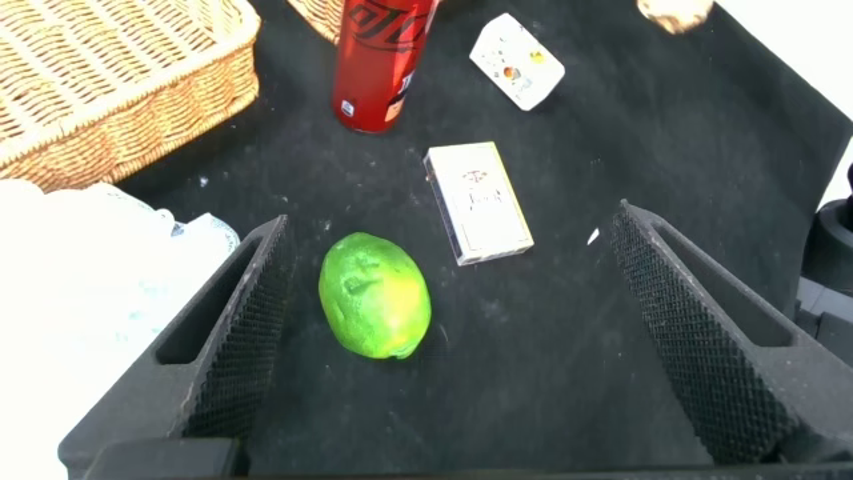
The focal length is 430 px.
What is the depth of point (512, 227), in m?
0.343
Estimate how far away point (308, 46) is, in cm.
37.2
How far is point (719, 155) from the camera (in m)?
0.484
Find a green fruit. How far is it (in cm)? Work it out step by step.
Position in the image: (375, 295)
Edge pixels: (374, 236), (374, 358)
Span in pixels = 358 - 236 = 122 px
Physical span ≈ 7.3 cm
Distance = focal length * physical span / span in pixels = 430 * 7.3 / 122 = 25.7 cm
